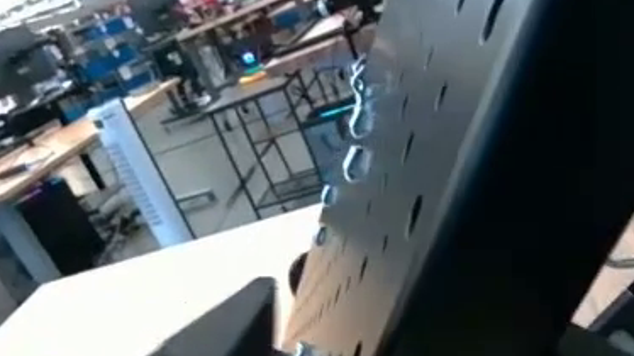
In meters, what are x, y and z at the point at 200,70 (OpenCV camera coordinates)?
(-0.861, -0.798, 4.154)

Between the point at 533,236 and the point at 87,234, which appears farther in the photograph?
the point at 87,234

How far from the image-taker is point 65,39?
390.9cm

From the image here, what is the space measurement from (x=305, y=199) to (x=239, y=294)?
9.133ft

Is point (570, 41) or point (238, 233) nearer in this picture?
point (570, 41)

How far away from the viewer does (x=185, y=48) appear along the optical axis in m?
4.17

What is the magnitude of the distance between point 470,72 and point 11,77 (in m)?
4.23

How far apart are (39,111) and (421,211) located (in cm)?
377.5

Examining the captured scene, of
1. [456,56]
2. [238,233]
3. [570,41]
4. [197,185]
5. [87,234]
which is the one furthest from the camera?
[197,185]

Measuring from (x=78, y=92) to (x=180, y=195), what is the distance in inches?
38.62

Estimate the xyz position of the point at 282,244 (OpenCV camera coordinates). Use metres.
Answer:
(-0.046, 0.091, 0.743)

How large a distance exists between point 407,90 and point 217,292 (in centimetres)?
63.5

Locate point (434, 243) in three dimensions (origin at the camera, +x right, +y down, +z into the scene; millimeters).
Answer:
(14, 8, 63)

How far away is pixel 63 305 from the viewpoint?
0.86 m

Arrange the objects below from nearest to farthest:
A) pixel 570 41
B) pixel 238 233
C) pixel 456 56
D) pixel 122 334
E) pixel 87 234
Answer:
pixel 570 41
pixel 456 56
pixel 122 334
pixel 238 233
pixel 87 234

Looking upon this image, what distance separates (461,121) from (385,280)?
2.6 cm

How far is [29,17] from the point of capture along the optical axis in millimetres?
3989

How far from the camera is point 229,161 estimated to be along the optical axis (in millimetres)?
3720

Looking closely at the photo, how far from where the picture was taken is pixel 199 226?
3.21 meters

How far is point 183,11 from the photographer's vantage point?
4.37m

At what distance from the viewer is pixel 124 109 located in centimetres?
244.8

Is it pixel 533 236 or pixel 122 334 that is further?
pixel 122 334

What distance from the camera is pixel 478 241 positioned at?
0.201 ft
